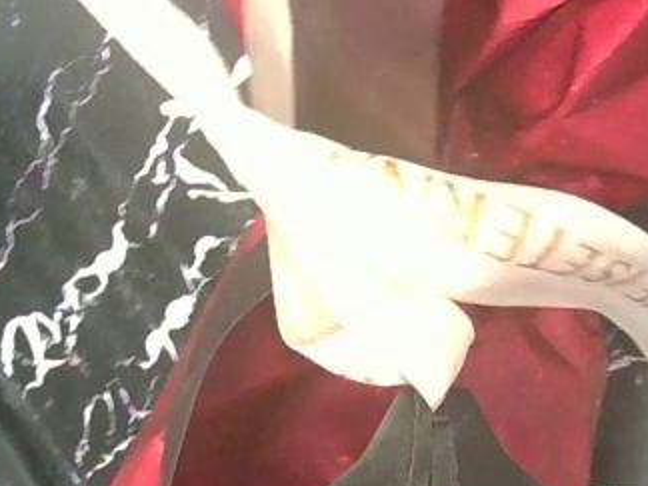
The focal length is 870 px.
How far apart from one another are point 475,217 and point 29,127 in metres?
0.227

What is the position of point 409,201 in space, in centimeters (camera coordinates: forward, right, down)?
(14.0, 1.4, -0.7)

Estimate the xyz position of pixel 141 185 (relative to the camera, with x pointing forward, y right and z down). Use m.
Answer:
(0.296, -0.058, -0.019)

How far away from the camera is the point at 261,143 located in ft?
0.471

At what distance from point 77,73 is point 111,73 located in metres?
0.016

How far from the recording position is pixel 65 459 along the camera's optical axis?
1.110ft

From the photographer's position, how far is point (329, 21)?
150mm

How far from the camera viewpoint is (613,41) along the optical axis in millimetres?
159

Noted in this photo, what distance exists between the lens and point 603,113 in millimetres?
169

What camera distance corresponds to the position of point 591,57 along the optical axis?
0.533 ft

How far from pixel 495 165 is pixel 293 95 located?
0.051 metres

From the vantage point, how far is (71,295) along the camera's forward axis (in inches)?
12.75

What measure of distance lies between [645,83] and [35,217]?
234 millimetres

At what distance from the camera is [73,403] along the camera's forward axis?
0.331m

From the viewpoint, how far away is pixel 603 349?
0.198 meters

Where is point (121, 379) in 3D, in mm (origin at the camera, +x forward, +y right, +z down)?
(314, -70, 48)

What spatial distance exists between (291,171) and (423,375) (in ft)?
0.127
